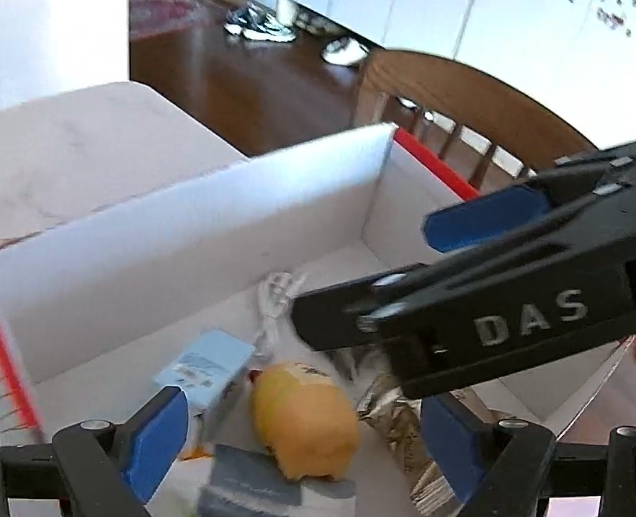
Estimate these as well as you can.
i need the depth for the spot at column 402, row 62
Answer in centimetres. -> approx. 68 cm
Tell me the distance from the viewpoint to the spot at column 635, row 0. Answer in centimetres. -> approx. 132 cm
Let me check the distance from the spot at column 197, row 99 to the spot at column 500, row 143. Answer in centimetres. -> approx. 157 cm
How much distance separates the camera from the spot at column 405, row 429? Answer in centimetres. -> approx. 28 cm
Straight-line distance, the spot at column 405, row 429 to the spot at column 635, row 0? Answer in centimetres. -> approx. 166 cm
